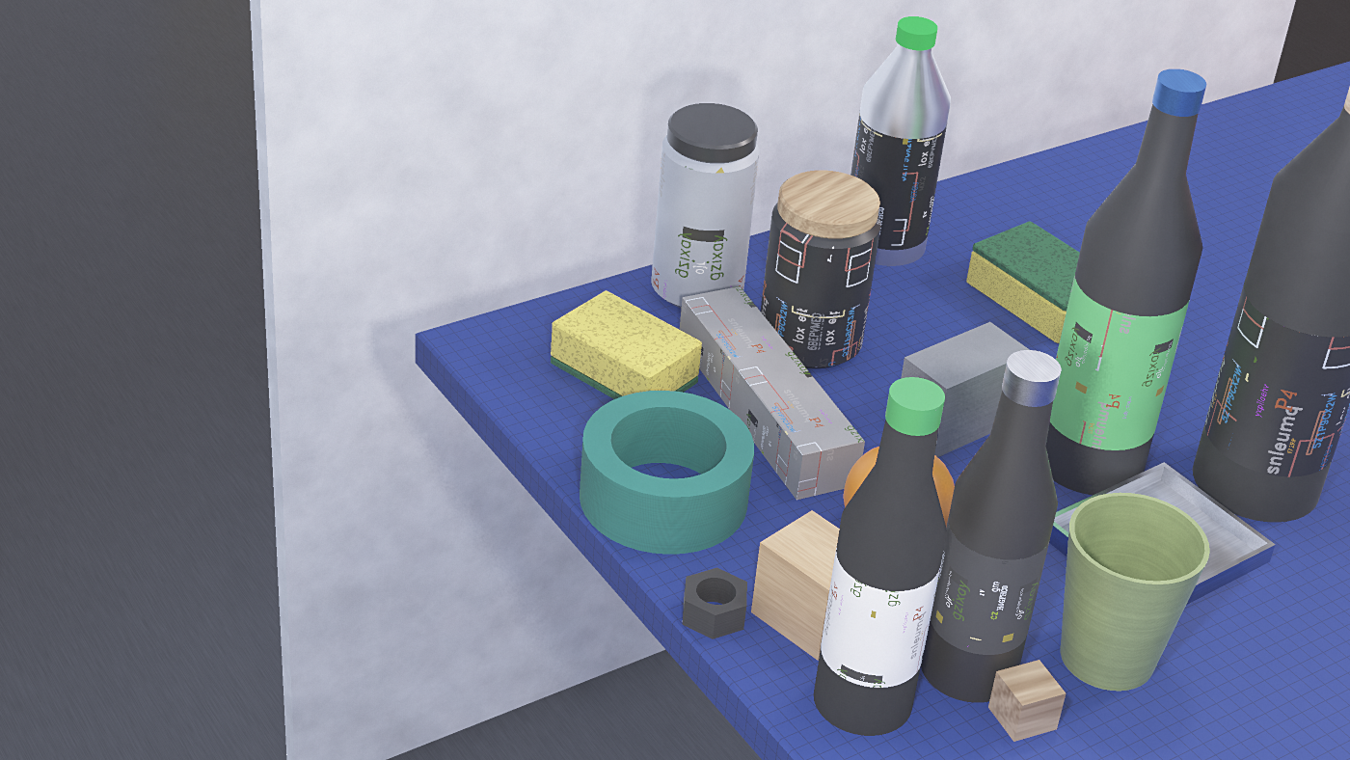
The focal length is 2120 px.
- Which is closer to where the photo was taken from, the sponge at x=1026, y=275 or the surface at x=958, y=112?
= sponge at x=1026, y=275
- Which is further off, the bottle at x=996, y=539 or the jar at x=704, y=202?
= jar
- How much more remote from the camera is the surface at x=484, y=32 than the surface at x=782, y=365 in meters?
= 0.25
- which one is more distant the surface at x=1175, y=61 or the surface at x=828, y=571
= surface at x=1175, y=61
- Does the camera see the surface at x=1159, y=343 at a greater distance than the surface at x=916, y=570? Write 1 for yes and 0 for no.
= 1
